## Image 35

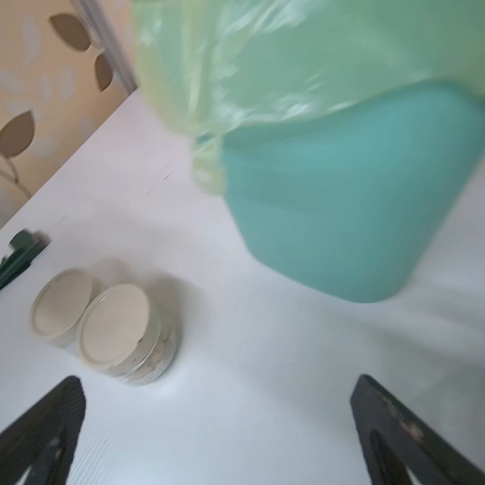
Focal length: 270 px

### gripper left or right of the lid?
right

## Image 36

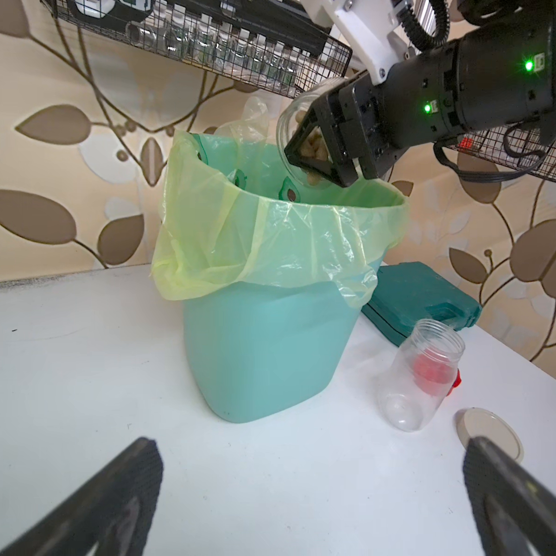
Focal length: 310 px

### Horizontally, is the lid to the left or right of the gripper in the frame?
right

